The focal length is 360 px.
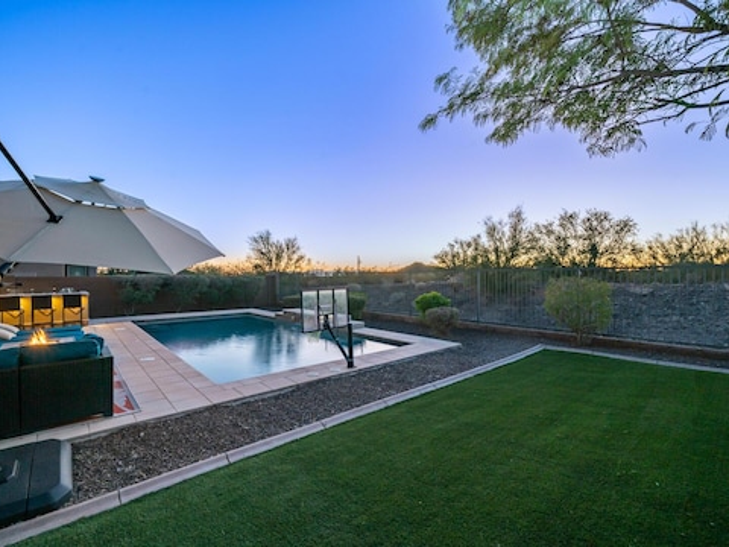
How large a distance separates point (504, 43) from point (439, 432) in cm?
440

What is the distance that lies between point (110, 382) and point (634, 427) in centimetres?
593

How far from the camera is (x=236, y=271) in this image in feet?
67.5

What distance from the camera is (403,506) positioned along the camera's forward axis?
2.52 metres

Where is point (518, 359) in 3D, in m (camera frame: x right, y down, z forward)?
(3.01, 1.70, 7.33)

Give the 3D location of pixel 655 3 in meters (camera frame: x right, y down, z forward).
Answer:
(2.80, -2.62, 3.69)

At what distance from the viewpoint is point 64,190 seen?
2.78 metres

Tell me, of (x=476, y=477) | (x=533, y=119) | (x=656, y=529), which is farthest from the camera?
(x=533, y=119)

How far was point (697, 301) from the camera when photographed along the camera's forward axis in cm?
763

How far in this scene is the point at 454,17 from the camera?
432cm

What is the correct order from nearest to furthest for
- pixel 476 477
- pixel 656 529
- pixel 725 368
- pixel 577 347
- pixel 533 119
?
pixel 656 529, pixel 476 477, pixel 533 119, pixel 725 368, pixel 577 347

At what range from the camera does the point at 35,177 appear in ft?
9.26

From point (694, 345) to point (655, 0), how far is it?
682 centimetres

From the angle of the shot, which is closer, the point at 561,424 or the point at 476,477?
the point at 476,477

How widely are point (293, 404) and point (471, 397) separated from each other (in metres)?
2.42

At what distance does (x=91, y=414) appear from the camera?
398 centimetres

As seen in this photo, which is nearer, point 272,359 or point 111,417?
point 111,417

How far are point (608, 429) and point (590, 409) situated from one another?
0.61 meters

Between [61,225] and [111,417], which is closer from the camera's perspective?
[61,225]

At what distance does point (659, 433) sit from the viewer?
3.85 metres

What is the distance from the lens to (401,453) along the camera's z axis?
333 cm

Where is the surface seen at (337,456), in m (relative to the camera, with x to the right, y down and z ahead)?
(-0.26, 1.68, 3.26)

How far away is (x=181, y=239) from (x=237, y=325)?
10735 millimetres
